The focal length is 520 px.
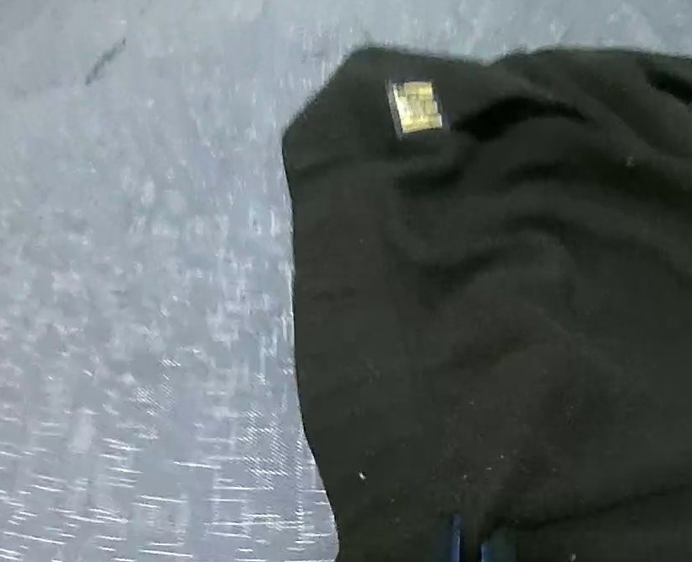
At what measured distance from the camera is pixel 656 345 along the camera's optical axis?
0.19 metres

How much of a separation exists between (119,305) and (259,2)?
0.38 meters

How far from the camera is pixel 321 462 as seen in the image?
0.633ft

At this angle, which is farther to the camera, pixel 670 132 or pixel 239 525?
pixel 670 132

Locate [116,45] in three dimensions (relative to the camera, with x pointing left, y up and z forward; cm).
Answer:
(24.8, 24.9, 45.7)

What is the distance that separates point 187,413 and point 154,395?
0.02 m

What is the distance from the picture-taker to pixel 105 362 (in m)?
0.23

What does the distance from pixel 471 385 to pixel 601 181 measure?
13.4cm

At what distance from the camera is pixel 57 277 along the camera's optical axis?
0.27m

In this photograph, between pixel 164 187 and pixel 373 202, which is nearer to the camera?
pixel 373 202

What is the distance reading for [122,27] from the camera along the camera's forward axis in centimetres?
48.6

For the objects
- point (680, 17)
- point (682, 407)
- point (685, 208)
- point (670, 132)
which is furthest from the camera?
point (680, 17)

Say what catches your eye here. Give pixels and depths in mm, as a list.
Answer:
- black sweater (548, 288): 202 mm
- blue-grey bed (41, 321): 248 mm
- pale label (416, 107): 263 mm

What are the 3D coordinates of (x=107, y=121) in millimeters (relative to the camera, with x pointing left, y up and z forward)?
(191, 129, 361)

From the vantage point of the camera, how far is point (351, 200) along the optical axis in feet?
0.82

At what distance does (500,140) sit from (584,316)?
10.7 centimetres

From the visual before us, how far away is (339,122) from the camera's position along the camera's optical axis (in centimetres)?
28.1

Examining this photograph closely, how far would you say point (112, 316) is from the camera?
0.812ft
